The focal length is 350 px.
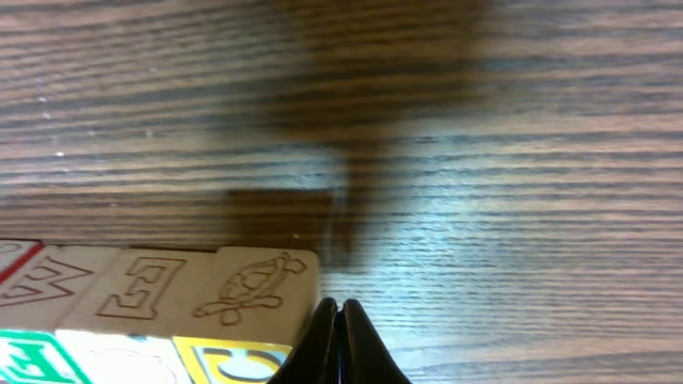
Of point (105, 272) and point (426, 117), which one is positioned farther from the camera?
point (105, 272)

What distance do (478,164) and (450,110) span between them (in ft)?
0.051

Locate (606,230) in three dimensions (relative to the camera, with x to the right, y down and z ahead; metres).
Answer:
(0.068, 0.010, 0.087)

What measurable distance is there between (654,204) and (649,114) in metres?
0.025

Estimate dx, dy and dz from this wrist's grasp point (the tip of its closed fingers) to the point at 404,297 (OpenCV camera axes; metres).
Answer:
(0.021, -0.002, 0.013)

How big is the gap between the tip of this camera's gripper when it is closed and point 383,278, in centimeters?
1.9

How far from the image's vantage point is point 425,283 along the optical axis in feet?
0.339

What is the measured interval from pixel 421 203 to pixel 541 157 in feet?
0.095

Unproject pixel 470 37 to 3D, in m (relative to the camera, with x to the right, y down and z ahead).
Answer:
(0.025, -0.029, 0.065)

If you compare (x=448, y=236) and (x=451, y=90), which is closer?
(x=451, y=90)

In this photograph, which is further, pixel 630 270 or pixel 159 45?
pixel 630 270

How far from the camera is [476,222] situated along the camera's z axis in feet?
0.293

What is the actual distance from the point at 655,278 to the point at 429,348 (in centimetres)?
6.9

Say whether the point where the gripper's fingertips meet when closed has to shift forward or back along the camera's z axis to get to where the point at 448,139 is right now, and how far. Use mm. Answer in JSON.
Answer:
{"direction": "back", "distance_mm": 18}

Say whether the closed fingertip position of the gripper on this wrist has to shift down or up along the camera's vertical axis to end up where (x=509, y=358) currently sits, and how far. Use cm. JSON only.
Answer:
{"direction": "down", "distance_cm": 2.4}

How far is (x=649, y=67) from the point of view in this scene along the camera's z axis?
0.213 ft

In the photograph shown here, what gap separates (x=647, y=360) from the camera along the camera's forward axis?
113mm

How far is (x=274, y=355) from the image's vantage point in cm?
7.8

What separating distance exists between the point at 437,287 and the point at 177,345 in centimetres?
7.2

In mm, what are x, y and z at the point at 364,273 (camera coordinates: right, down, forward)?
(8, 25, 104)

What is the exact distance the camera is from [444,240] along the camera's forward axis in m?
0.094

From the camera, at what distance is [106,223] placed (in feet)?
0.338

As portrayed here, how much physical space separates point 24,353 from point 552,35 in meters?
0.144

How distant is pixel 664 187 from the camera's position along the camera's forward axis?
7.8 cm

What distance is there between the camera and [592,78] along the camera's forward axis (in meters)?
0.067
